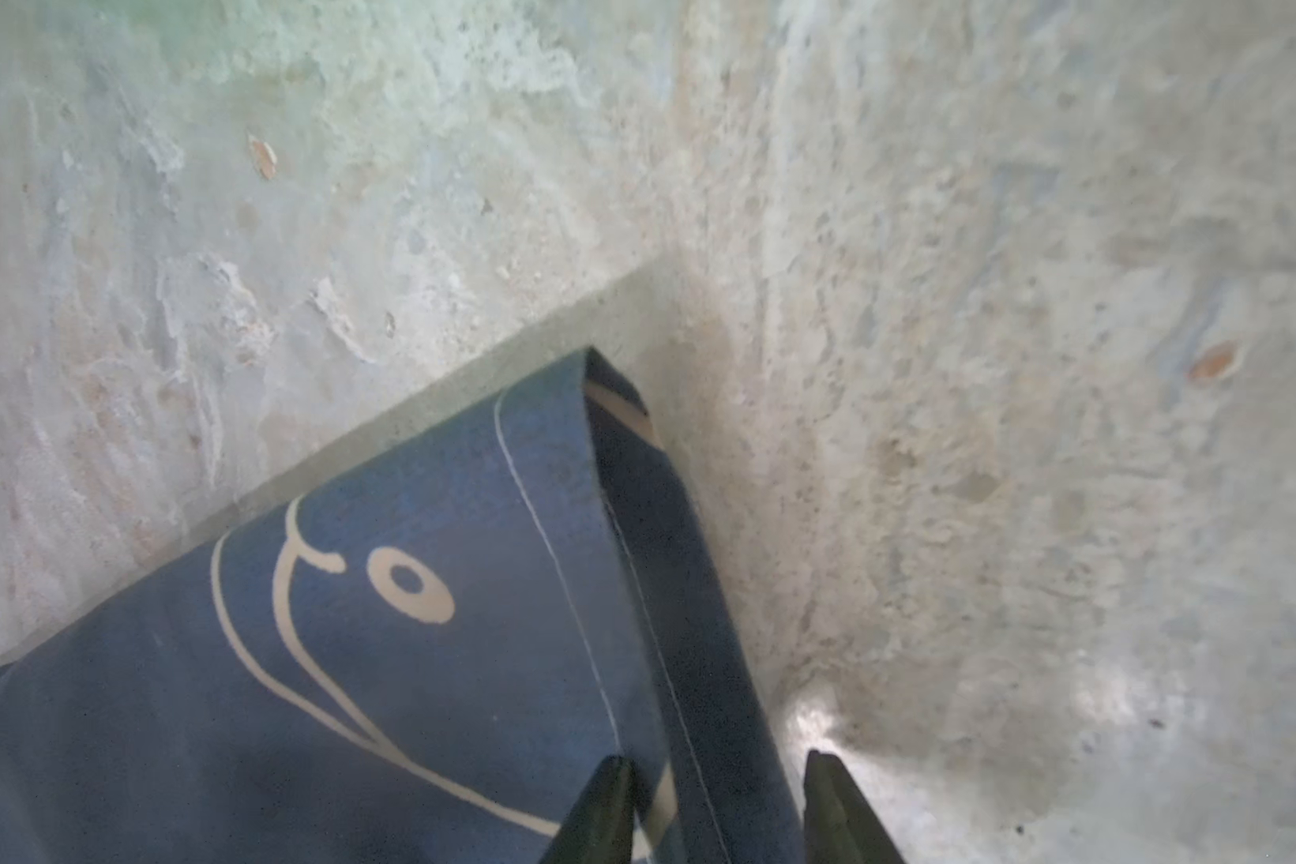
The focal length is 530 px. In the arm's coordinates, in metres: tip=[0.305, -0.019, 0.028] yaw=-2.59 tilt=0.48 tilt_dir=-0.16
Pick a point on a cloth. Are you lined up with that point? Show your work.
Cloth: pixel (322, 728)
Where the gripper would land: (736, 749)
Error right in the picture ~ -0.114 m
Error up in the picture ~ -0.021 m, after correcting for the viewing angle (in raw pixels, the point is above the landing spot)
Picture right, in the arm's axes = (cos(yaw), sin(yaw)) = (cos(-2.59), sin(-2.59)) = (-0.852, -0.524)
Picture up, in the arm's axes = (-sin(yaw), cos(yaw)) = (0.524, -0.852)
Move = error right * picture right + error up * picture up = -0.114 * (-0.852, -0.524) + (-0.021) * (0.524, -0.852) = (0.086, 0.078) m
New position = tip + move = (0.305, -0.019) + (0.086, 0.078) = (0.391, 0.059) m
Length of the move = sqrt(0.086**2 + 0.078**2) = 0.116 m
Lined up (within 0.02 m)? 0.116 >= 0.02, so no
